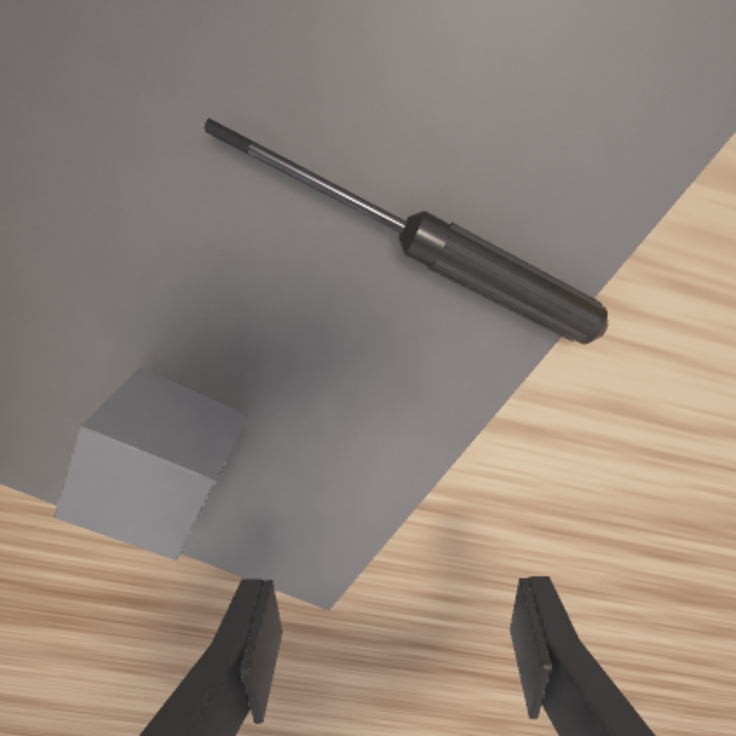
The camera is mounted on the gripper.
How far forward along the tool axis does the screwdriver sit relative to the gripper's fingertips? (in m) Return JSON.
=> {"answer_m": 0.042}
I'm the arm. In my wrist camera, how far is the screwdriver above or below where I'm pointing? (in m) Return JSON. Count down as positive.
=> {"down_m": -0.073}
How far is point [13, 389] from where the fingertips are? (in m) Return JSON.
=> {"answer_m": 0.131}
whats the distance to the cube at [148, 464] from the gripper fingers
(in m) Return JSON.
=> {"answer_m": 0.071}
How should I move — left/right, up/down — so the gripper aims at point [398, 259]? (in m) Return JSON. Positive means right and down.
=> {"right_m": 0.001, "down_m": -0.069}
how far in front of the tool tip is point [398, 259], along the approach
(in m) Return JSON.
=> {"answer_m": 0.054}
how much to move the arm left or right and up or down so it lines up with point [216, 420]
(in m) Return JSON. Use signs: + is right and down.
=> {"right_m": -0.052, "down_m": -0.026}
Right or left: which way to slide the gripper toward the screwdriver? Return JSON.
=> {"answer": "right"}
